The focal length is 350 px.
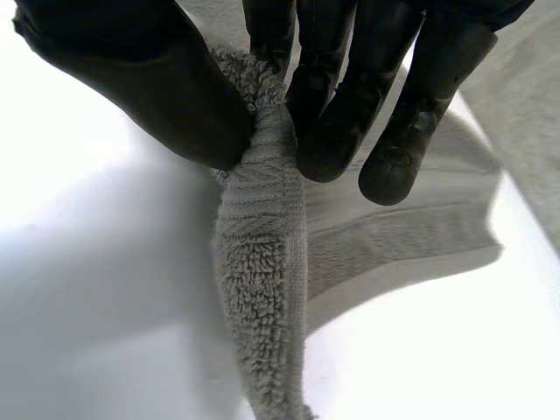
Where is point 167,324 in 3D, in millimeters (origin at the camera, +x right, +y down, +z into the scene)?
(-48, 51, 151)

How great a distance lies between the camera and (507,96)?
57.5cm

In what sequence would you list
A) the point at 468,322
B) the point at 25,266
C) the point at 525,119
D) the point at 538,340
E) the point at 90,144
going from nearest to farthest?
the point at 25,266 < the point at 90,144 < the point at 468,322 < the point at 538,340 < the point at 525,119

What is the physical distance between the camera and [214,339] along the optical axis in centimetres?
15.8

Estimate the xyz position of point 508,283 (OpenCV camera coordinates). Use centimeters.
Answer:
(25.8, 8.5, 38.0)

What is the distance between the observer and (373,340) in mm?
219

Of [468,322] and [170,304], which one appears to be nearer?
[170,304]

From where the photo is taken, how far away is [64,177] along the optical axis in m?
0.152

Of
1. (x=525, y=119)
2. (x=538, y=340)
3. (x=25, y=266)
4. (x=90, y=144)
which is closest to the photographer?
(x=25, y=266)

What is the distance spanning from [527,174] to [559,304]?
220mm

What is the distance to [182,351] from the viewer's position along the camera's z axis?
0.490 feet

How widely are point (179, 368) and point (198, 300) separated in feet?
0.099

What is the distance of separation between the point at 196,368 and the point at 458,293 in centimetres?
24.7

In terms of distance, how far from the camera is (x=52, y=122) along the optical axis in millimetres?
159

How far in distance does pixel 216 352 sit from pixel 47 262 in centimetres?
8.0

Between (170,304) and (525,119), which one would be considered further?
(525,119)

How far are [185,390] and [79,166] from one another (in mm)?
110

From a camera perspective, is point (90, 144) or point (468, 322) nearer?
point (90, 144)

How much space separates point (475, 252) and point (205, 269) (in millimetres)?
311

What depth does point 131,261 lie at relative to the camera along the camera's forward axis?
154 mm

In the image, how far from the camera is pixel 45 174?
14.9 centimetres

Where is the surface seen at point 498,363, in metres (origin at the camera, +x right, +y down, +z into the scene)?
(0.189, 0.134, 0.291)

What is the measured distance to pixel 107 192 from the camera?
0.160m
